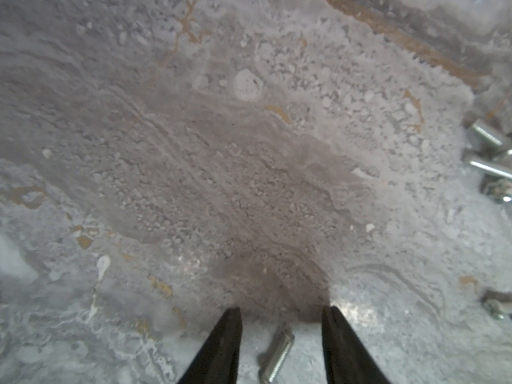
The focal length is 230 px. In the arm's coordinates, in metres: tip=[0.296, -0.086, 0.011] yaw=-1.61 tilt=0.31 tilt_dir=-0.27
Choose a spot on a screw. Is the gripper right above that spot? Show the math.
Screw: pixel (498, 309)
Where the gripper would land: (281, 313)
Gap right in the image ≈ 0.092 m
Gap up in the image ≈ 0.003 m
Image right, in the arm's axes = (cos(yaw), sin(yaw)) = (cos(-1.61), sin(-1.61)) = (-0.039, -0.999)
Image up, in the arm's axes = (-sin(yaw), cos(yaw)) = (0.999, -0.039)
Move = gap right × image right + gap up × image up = 0.092 × (-0.039, -0.999) + 0.003 × (0.999, -0.039) = (-0.001, -0.092) m
Goal = tip + move = (0.296, -0.086) + (-0.001, -0.092) = (0.295, -0.178) m
Distance to move = √((-0.001)² + (-0.092)²) = 0.092 m
Lined up (within 0.02 m)? 0.092 ≥ 0.02, so no
